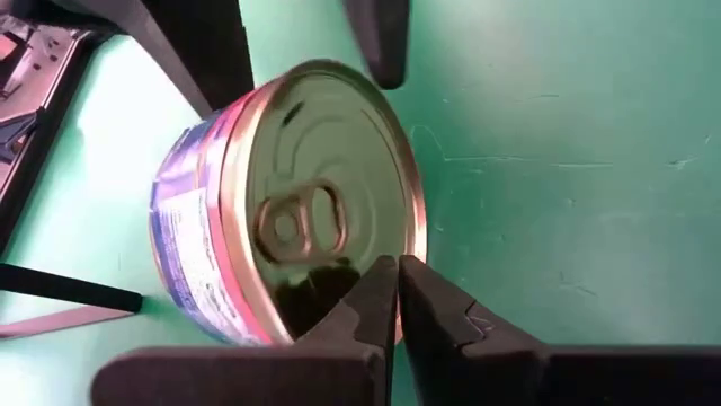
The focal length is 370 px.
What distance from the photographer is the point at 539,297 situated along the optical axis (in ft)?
0.37

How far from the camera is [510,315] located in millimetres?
116

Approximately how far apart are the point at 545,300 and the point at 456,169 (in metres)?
0.06

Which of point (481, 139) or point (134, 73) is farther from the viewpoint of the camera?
point (134, 73)

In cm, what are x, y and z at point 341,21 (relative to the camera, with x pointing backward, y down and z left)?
(-22.7, -11.5, 1.4)

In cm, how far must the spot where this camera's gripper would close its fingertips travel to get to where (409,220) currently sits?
2.6

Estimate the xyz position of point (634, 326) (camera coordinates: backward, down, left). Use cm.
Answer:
(-10.0, 3.3, -7.5)

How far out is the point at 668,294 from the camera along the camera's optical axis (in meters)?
0.10

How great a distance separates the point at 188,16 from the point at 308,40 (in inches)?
4.62

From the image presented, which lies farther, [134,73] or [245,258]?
[134,73]

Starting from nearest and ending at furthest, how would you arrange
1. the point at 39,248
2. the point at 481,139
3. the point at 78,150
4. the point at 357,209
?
the point at 357,209
the point at 481,139
the point at 39,248
the point at 78,150

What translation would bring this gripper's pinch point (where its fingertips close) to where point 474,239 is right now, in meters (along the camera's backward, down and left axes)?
(-0.021, -0.007, -0.030)

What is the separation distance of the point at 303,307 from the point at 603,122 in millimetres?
120

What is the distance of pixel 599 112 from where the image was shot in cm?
13.0

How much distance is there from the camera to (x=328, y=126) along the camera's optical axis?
0.10 metres

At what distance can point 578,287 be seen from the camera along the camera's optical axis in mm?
110

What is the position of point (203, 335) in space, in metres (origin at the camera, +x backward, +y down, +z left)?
(-0.172, 0.061, 0.076)

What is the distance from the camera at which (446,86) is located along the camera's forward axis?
167mm

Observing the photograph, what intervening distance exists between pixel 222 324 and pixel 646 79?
158 millimetres

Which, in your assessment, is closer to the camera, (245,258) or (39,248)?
(245,258)

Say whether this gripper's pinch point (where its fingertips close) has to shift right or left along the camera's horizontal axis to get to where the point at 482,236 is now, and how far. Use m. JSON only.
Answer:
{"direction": "right", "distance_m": 0.032}

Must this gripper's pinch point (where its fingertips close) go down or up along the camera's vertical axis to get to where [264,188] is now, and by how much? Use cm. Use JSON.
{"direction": "up", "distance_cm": 2.3}

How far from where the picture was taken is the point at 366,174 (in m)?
0.12

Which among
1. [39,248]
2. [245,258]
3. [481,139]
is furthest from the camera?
[39,248]

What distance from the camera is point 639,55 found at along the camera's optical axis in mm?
132

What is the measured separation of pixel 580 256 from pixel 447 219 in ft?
0.15

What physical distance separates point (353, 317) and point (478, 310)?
0.079 ft
